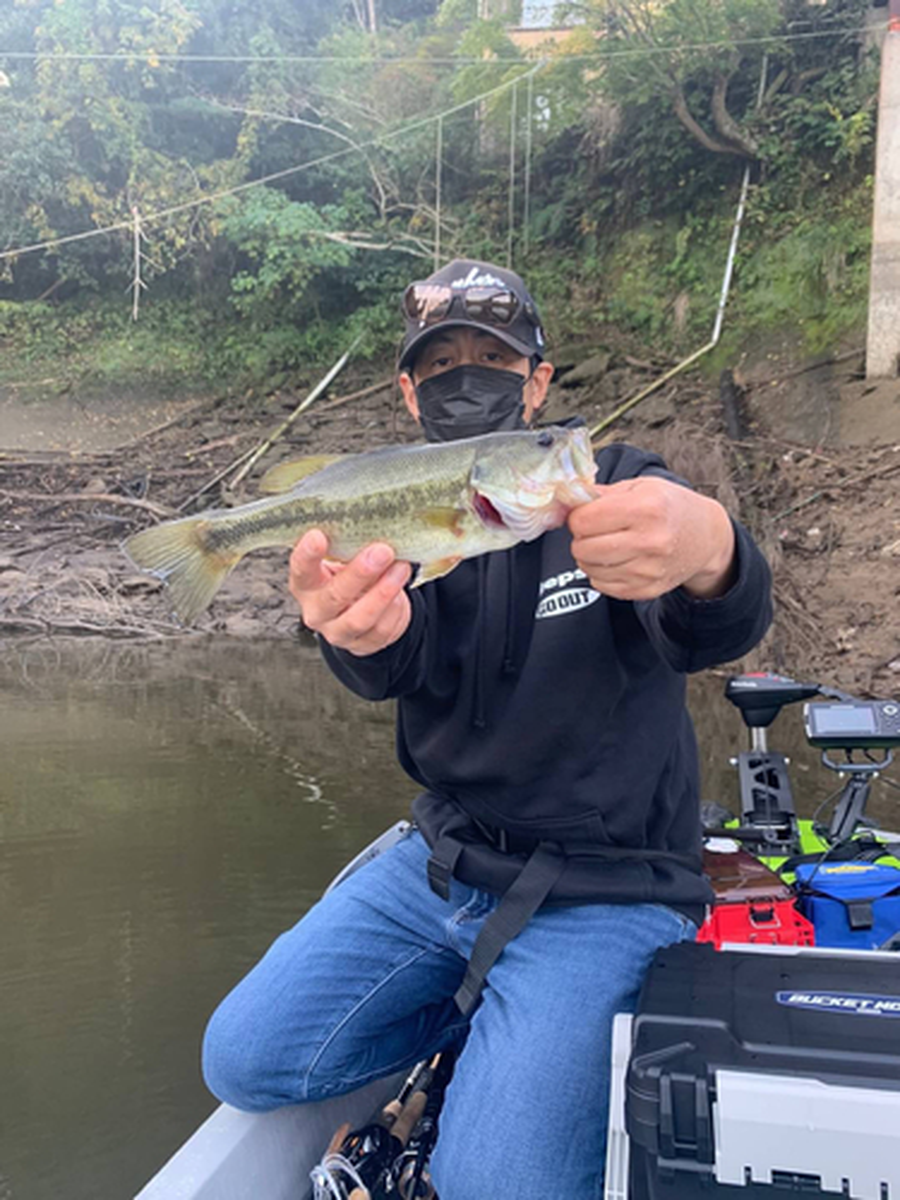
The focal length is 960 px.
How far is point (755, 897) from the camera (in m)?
2.318
